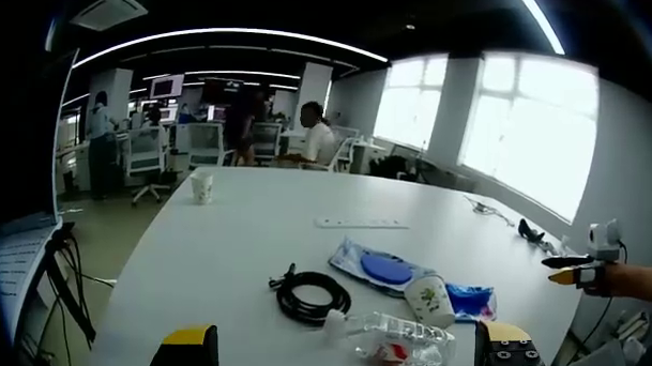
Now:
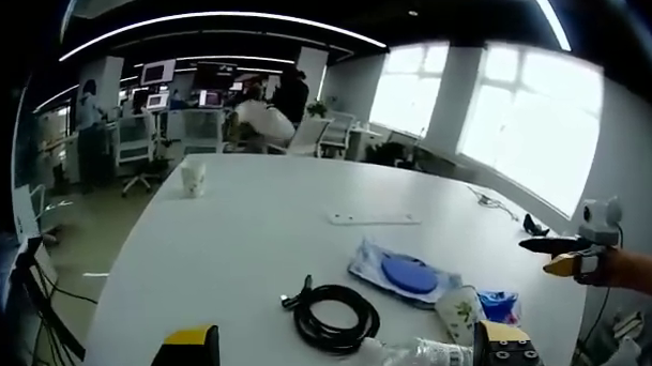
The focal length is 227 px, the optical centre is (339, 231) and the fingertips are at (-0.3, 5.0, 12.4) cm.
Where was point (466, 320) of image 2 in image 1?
[428, 304]
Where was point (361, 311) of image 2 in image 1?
[336, 294]
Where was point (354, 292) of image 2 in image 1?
[331, 279]
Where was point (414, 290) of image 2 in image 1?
[388, 281]
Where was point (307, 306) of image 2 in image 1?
[290, 289]
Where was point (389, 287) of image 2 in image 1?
[363, 277]
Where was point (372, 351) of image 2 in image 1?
[336, 322]
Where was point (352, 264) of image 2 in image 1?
[332, 258]
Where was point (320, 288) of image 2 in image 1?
[301, 274]
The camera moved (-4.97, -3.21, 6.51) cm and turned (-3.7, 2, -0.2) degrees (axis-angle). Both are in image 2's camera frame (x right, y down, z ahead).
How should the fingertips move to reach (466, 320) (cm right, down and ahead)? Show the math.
Match in image 1: (428, 304)
Lens distortion: too large to triangulate
Depth: about 26.0 cm
Right of the camera: about 17.5 cm
Down from the camera: about 12.3 cm
From the fingertips = (right, down, depth) - fingertips = (17.5, 12.3, 26.0) - (-0.3, 5.0, 12.4) = (17.8, 7.3, 13.6) cm
Is that point where the fingertips would close? no
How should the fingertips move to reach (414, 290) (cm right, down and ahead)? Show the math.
Match in image 1: (388, 281)
Lens distortion: too large to triangulate
Depth: about 35.3 cm
Right of the camera: about 12.5 cm
Down from the camera: about 9.8 cm
From the fingertips = (right, down, depth) - fingertips = (12.5, 9.8, 35.3) - (-0.3, 5.0, 12.4) = (12.8, 4.8, 22.9) cm
Is that point where the fingertips would close? no
